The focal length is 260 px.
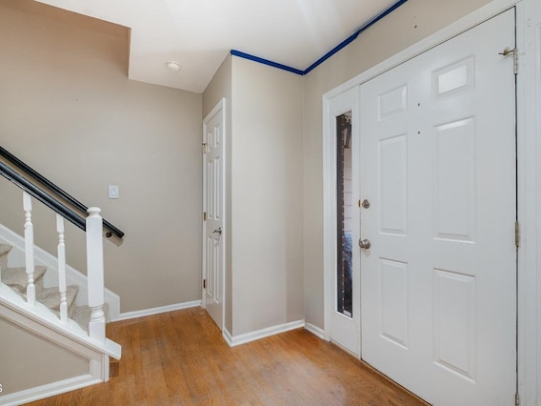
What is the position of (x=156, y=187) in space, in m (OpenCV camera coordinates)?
(-1.19, -0.17, 2.78)

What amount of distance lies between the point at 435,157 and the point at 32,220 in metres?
3.13

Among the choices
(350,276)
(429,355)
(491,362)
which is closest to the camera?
(491,362)

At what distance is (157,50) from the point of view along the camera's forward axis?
7.07 feet

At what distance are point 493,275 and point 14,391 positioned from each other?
2602mm

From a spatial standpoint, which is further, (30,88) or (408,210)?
(30,88)

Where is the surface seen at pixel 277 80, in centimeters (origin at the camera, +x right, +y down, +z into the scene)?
(6, -108, 233)

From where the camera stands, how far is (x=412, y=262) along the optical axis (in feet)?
5.07

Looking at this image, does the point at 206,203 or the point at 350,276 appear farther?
the point at 206,203

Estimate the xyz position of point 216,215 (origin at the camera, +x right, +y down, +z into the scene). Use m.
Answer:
(-0.51, 0.12, 2.52)

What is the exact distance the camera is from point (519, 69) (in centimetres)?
113

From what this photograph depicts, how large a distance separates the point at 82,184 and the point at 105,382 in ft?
5.53

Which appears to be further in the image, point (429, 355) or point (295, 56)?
point (295, 56)

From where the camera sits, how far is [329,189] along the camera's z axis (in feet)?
7.08

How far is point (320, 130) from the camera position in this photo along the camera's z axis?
224 centimetres

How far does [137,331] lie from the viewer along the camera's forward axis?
2.39 metres

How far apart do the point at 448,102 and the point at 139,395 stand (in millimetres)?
2402

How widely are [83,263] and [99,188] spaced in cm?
72

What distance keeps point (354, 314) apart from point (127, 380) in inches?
62.6

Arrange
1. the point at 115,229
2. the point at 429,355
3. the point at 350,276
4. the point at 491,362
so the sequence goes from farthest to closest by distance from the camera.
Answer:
the point at 115,229 → the point at 350,276 → the point at 429,355 → the point at 491,362

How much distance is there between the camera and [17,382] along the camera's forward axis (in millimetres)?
1519

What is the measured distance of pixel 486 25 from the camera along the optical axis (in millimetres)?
1226

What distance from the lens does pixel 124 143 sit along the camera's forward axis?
104 inches
